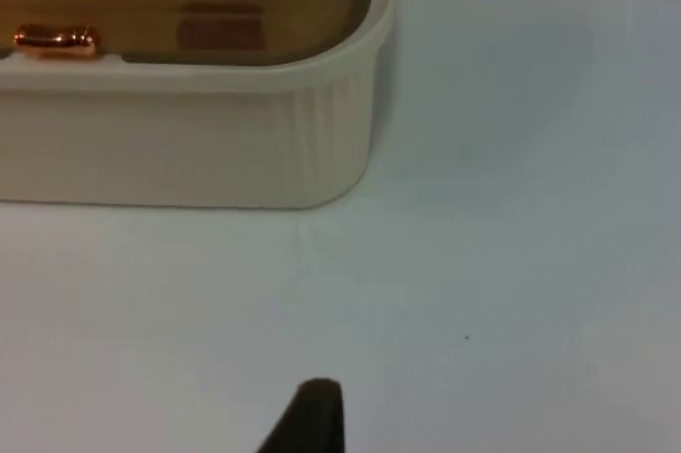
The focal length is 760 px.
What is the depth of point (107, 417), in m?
0.414
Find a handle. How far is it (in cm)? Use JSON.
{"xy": [56, 40], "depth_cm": 39.5}
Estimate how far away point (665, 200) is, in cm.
50.6
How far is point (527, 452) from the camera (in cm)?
39.5
